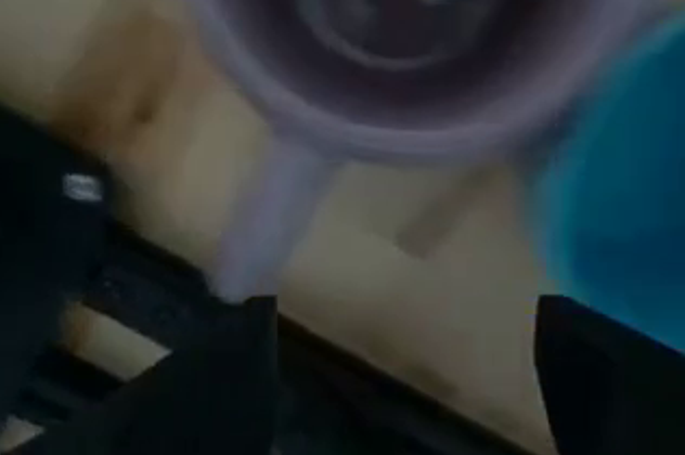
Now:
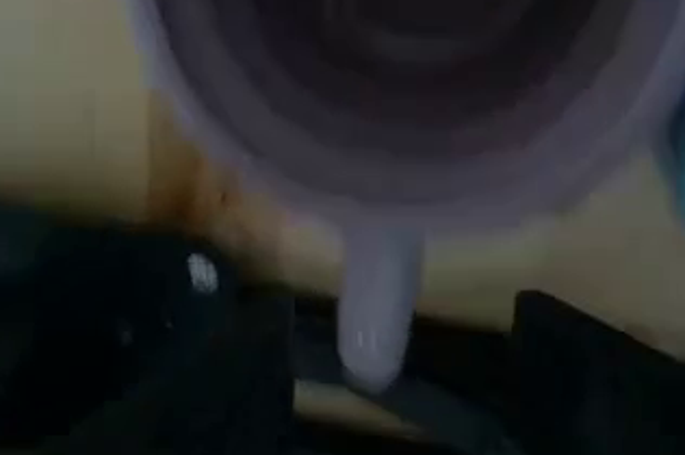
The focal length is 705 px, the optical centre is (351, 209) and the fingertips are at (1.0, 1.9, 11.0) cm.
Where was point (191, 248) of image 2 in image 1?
[80, 164]
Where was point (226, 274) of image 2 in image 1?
[108, 197]
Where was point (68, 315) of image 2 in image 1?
out of view
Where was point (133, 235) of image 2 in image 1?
[27, 128]
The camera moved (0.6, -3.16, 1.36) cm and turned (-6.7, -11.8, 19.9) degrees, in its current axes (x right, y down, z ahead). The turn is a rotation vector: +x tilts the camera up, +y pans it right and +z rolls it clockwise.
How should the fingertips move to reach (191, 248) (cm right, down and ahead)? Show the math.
In image 1: (80, 164)
Lens distortion: small
With the camera's turn undone = (80, 164) rotated by (6.7, 11.8, -19.9) degrees = (220, 153)
Shift in y = 153 − 248 = -95 px
Pixels from centre = 153 − 209 = -56 px
Depth = (focal length × move down − pixels from centre × move ahead) ÷ shift = (705 × (-3.16) − (-56) × 1.36) ÷ (-95) = (-2227.8 − (-76.16)) ÷ (-95) = -2151.64 ÷ (-95) = 22.6 cm
Right of the camera = (x − centre x) × depth ÷ focal length = (191 − 351) × 22.6 ÷ 705 = -5.1 cm
Down from the camera = (y − centre y) × depth ÷ focal length = (248 − 209) × 22.6 ÷ 705 = 1.3 cm
From the fingertips = (right, down, depth) − fingertips = (-5.1, 1.3, 22.6) − (1.0, 1.9, 11.0) = (-6.1, -0.6, 11.6) cm
Between the fingers? no
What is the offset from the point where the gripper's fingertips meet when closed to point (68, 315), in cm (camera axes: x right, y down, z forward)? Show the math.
In image 1: out of view, so can't triangulate
Depth by eye ≈ 23.9 cm
Right of the camera = (x − centre x) × depth ÷ focal length = (68 − 351) × 23.9 ÷ 705 = -9.6 cm
Down from the camera = (y − centre y) × depth ÷ focal length = (315 − 209) × 23.9 ÷ 705 = 3.6 cm
From the fingertips = (right, down, depth) − fingertips = (-9.6, 3.6, 23.9) − (1.0, 1.9, 11.0) = (-10.6, 1.7, 12.9) cm
Between the fingers? no
